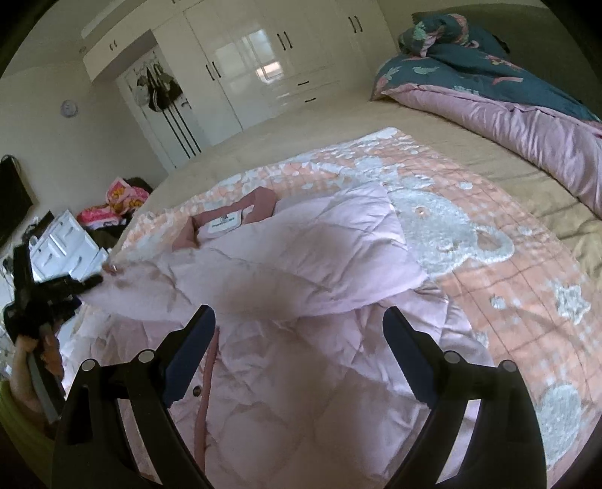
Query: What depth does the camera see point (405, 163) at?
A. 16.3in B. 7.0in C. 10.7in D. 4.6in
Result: A
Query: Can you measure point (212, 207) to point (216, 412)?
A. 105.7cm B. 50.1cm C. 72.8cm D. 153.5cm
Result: B
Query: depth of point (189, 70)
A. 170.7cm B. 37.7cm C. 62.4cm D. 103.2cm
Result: A
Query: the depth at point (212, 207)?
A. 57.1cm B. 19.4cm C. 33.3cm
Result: A
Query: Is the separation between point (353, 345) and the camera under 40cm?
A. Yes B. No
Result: A
